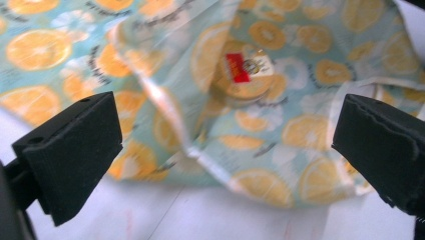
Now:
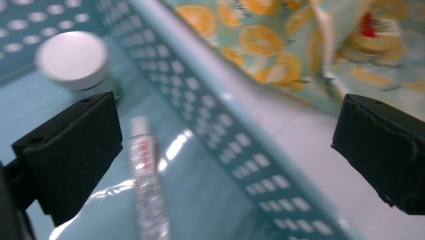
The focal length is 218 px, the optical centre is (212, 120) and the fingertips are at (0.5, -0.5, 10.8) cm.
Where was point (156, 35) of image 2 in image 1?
out of view
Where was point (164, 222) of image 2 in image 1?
out of view
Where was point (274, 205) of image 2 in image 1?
out of view
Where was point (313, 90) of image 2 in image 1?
[182, 172]
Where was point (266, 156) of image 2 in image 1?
out of view
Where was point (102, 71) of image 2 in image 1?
out of view
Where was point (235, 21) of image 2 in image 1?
[90, 92]
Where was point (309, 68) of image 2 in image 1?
[167, 150]
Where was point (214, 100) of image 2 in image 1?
out of view
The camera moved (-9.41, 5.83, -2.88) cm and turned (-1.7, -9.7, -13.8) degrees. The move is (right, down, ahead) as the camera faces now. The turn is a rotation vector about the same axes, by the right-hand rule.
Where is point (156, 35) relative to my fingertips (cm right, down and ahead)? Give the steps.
Match in image 1: out of view, so can't triangulate
Depth ≈ 13.3 cm
Right of the camera = (x − centre x) × depth ÷ focal length = (156 − 212) × 13.3 ÷ 218 = -3.4 cm
Down from the camera = (y − centre y) × depth ÷ focal length = (35 − 120) × 13.3 ÷ 218 = -5.2 cm
From the fingertips = (right, down, depth) − fingertips = (-3.4, -5.2, 13.3) − (0.5, -0.5, 10.8) = (-3.9, -4.7, 2.5) cm
Is that point where the fingertips would close? no
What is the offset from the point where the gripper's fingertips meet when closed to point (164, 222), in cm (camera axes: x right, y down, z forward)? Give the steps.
Match in image 1: out of view, so can't triangulate
Depth ≈ 14.6 cm
Right of the camera = (x − centre x) × depth ÷ focal length = (164 − 212) × 14.6 ÷ 218 = -3.2 cm
Down from the camera = (y − centre y) × depth ÷ focal length = (222 − 120) × 14.6 ÷ 218 = 6.8 cm
From the fingertips = (right, down, depth) − fingertips = (-3.2, 6.8, 14.6) − (0.5, -0.5, 10.8) = (-3.7, 7.3, 3.8) cm
Is that point where the fingertips would close? no
